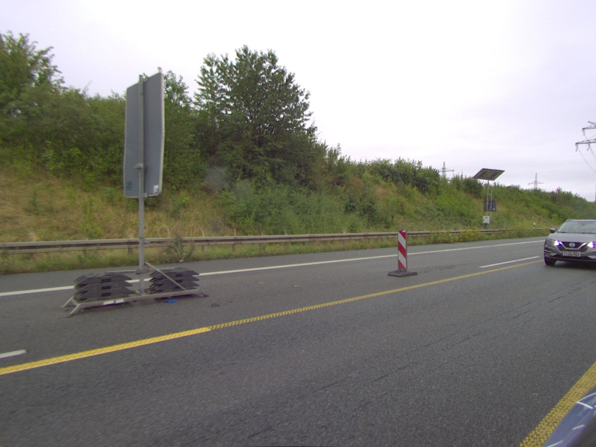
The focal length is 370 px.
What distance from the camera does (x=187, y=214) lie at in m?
18.7

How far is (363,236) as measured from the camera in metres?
19.4

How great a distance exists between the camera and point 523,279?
9325mm

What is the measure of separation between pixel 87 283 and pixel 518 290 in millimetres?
8266

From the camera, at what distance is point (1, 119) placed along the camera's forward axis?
17.4m

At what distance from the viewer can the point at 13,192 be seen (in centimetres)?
1483

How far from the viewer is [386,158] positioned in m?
40.1

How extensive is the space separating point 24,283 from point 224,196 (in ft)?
41.6

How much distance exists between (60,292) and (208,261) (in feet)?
17.9

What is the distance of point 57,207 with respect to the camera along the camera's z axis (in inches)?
597

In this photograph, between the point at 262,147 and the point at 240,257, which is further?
the point at 262,147

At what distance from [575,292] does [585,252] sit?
17.0ft

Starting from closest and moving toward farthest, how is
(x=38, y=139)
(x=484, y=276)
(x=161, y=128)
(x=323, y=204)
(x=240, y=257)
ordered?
(x=161, y=128) → (x=484, y=276) → (x=240, y=257) → (x=38, y=139) → (x=323, y=204)

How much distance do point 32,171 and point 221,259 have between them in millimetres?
10108

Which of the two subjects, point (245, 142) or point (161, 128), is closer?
point (161, 128)

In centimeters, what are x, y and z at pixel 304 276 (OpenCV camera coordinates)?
(16, 130, 935)

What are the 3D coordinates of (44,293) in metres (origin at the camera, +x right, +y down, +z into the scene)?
(-4.86, 1.29, 7.01)

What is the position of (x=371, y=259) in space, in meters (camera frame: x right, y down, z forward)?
(2.68, 1.27, 13.58)

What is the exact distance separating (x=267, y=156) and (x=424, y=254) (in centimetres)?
1194

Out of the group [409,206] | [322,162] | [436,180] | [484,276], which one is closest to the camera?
[484,276]

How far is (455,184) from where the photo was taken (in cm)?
4800

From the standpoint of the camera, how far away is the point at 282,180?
80.1 ft

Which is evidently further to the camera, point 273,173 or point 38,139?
point 273,173
